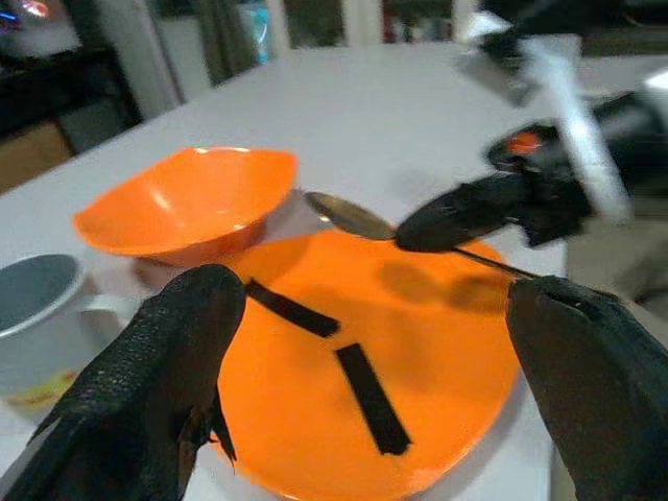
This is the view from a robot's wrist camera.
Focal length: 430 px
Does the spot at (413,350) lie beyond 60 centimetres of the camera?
No
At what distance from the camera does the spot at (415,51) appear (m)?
Estimated at 0.88 metres.
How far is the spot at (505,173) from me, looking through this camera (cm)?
Looks like 22 centimetres.
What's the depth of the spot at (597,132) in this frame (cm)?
Estimated at 18 centimetres.
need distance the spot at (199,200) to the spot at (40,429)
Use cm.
They're about 39 centimetres apart.
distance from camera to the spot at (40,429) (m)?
It's about 0.06 metres away.
